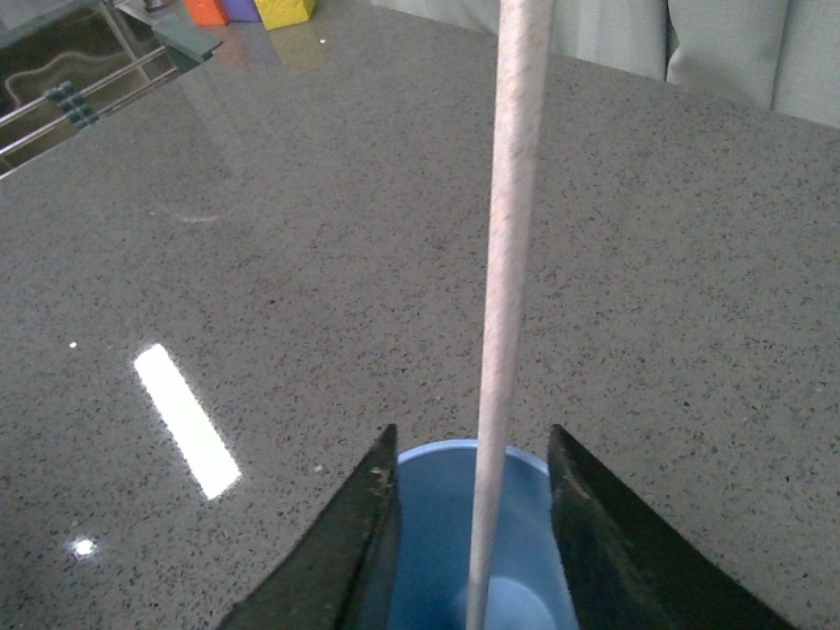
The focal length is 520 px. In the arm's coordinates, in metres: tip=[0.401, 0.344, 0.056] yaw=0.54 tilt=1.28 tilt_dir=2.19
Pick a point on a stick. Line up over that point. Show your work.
Stick: at (505, 290)
Spot straight below the gripper: (525, 624)
Offset right in the picture: about 0.012 m, ignoring height (the point only appears left of the landing spot because of the viewpoint)
Offset up in the picture: about 0.004 m
Picture right, in the arm's axes = (cos(yaw), sin(yaw)) = (cos(0.54), sin(0.54)) = (0.858, 0.514)
Picture up, in the arm's axes = (-sin(yaw), cos(yaw)) = (-0.514, 0.858)
Move = offset right * picture right + offset up * picture up = 0.012 * (0.858, 0.514) + 0.004 * (-0.514, 0.858) = (0.008, 0.010) m
New position = tip + move = (0.401, 0.344) + (0.008, 0.010) = (0.409, 0.354) m
Distance to move = sqrt(0.008^2 + 0.010^2) = 0.013 m
Lined up before the move (within 0.02 m)? 0.013 < 0.02, so yes
